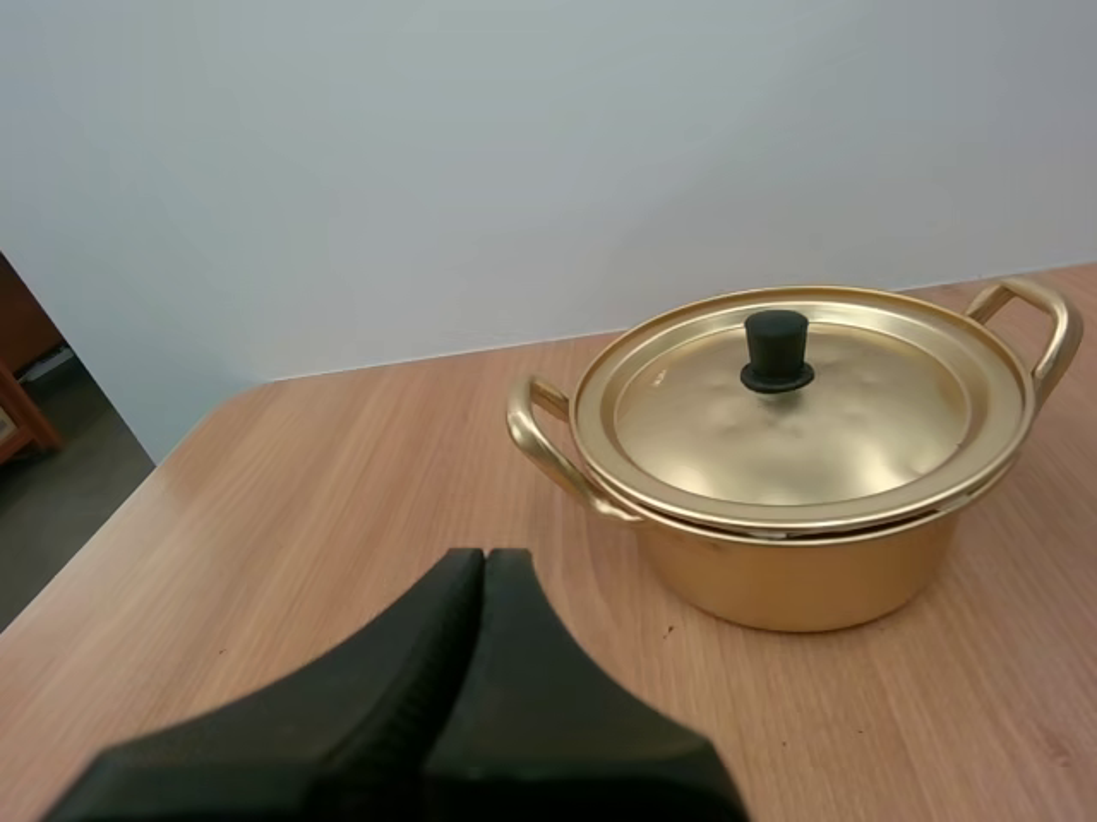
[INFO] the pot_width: 16.1 cm
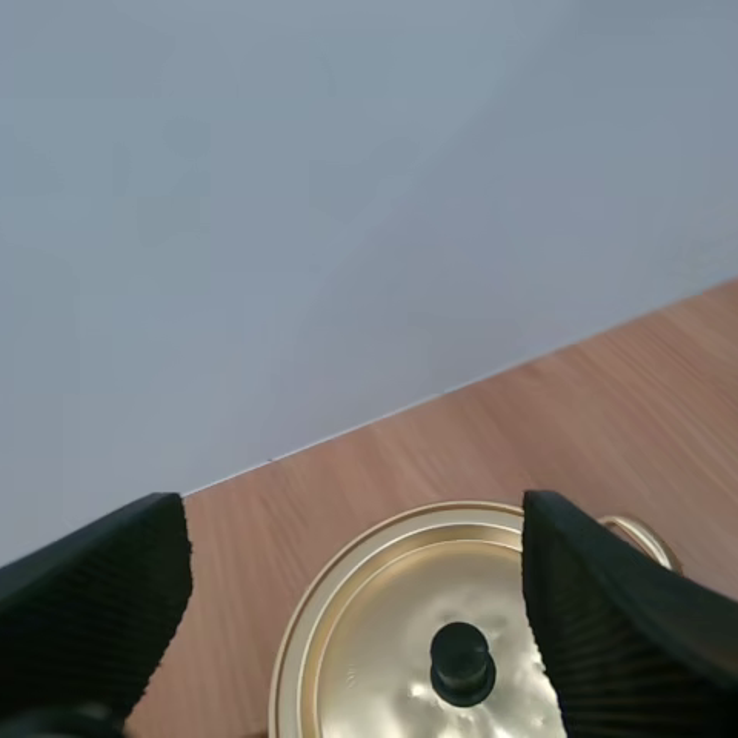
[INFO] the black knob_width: 2.6 cm
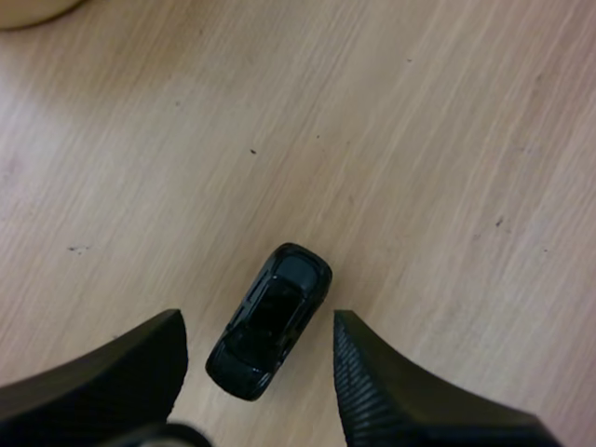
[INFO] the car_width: 2.7 cm
